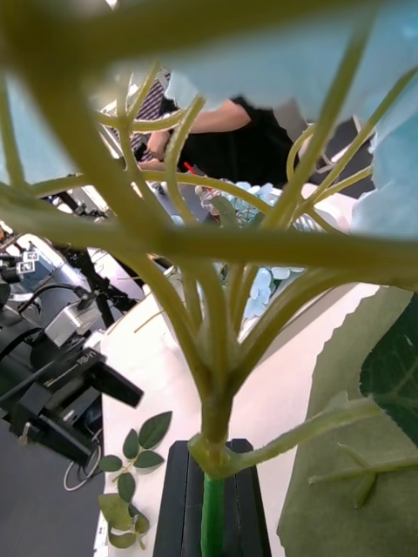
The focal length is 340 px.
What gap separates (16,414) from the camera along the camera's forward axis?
32.3 cm

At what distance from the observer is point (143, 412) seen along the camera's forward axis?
2.190 ft

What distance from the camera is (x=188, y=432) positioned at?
0.573m

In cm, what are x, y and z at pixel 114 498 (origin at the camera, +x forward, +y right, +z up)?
(54.2, -14.4, -35.0)

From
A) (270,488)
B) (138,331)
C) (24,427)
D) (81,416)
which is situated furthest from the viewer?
(81,416)

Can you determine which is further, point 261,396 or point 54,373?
point 261,396

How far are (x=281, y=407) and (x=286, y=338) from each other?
0.424 feet

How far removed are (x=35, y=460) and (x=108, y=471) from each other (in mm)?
1822

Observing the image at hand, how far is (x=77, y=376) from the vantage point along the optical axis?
371mm

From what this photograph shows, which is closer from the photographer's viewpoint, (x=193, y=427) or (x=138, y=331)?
(x=193, y=427)

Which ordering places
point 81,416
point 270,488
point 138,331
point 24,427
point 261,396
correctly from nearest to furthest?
point 24,427, point 270,488, point 261,396, point 138,331, point 81,416

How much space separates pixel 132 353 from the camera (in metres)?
0.833

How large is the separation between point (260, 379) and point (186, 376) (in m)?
0.167

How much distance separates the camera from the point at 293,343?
0.581 m

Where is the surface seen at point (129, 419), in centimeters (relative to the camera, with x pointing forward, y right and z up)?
(67.6, -14.9, -27.7)

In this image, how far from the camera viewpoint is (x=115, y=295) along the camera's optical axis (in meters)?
1.148

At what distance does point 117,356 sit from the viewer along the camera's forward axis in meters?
0.862

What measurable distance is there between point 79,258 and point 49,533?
138.0cm

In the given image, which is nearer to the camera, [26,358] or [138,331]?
[26,358]

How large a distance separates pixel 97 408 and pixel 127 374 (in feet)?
4.343

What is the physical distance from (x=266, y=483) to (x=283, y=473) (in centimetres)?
2.7

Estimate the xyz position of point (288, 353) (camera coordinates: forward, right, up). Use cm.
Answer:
(57.1, 14.0, -12.4)

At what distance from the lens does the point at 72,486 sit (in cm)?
170.0
